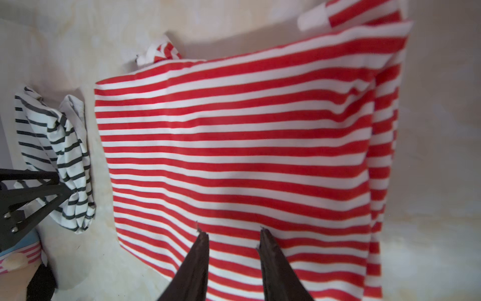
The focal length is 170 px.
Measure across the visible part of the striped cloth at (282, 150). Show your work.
Real size ≈ 21.2 cm
Opposite edges: (104, 150), (393, 150)
Size in pixels = 393 − 104 = 289 px
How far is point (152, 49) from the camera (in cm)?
12.8
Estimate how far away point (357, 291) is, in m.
0.09
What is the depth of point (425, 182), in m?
0.08
